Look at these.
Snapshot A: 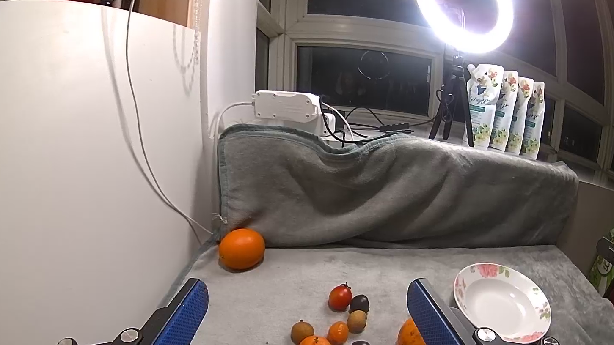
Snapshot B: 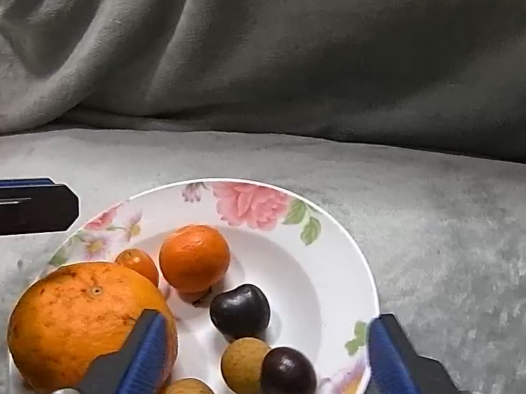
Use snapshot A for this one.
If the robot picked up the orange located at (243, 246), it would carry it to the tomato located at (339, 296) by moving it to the right in the frame.
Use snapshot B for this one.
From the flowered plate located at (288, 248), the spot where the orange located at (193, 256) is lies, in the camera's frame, 0.047 m left, 0.003 m down and 0.015 m back.
